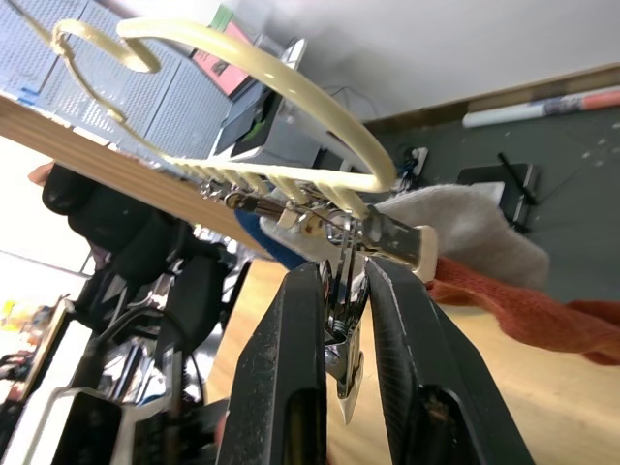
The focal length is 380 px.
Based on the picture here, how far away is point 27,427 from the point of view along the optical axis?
18.3cm

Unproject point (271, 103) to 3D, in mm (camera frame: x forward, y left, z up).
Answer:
(1153, 120, 394)

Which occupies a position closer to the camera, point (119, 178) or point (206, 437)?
point (206, 437)

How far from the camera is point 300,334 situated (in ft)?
0.219

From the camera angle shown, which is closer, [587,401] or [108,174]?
[587,401]

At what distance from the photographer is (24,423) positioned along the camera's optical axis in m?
0.184

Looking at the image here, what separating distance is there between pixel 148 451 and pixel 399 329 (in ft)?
0.630

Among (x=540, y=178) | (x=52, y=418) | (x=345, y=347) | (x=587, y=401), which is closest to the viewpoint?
(x=345, y=347)

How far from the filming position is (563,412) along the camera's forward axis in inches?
10.60

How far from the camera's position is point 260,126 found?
1.158 m

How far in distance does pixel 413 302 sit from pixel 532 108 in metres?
1.298

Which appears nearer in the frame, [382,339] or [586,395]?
[382,339]

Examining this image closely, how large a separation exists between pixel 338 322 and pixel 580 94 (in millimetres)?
1263

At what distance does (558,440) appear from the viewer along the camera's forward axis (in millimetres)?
266

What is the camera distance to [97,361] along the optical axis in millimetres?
224

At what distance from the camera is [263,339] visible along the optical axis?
0.070 meters

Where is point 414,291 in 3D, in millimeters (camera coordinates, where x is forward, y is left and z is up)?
(78, -21, -12)

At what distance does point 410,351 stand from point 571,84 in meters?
1.293

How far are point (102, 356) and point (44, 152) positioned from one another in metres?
0.353

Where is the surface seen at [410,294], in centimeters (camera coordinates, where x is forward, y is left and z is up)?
(7.6, -2.0, -1.3)

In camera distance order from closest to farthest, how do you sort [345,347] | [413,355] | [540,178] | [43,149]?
[413,355] < [345,347] < [43,149] < [540,178]

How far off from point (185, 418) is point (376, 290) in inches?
7.13

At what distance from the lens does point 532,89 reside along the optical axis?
1115 mm
